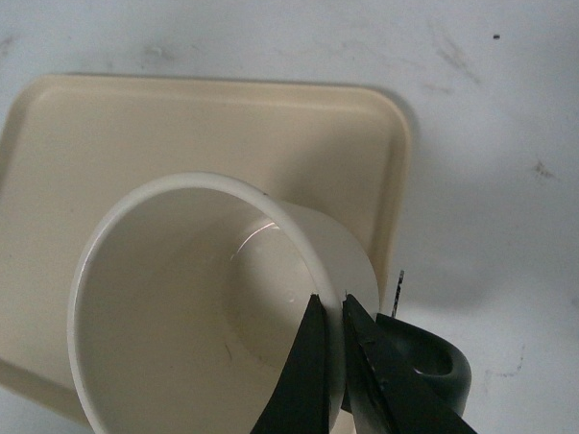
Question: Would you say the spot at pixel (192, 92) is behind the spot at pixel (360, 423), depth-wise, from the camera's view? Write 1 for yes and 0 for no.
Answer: 1

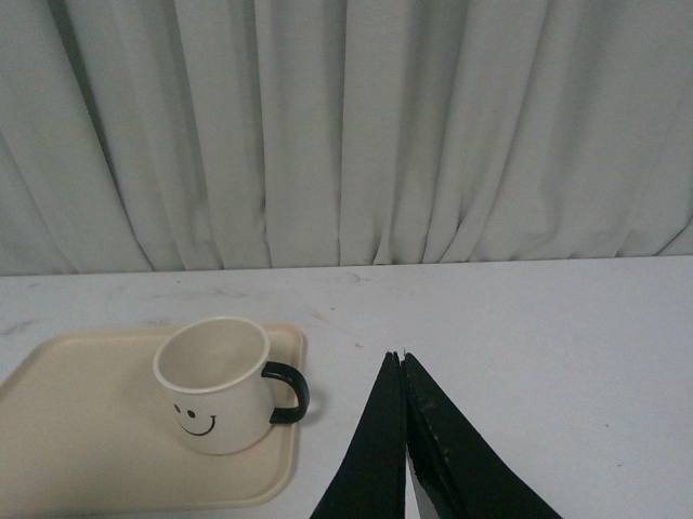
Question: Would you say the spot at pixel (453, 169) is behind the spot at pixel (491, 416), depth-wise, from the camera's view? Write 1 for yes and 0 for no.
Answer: 1

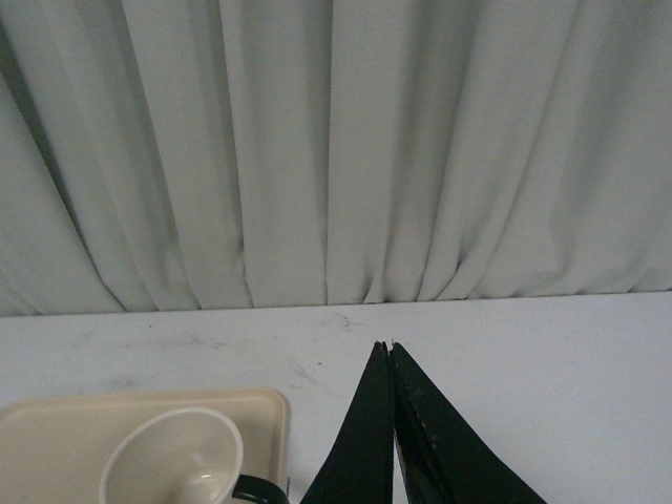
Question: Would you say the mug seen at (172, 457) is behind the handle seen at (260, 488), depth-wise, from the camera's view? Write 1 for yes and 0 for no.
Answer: 1

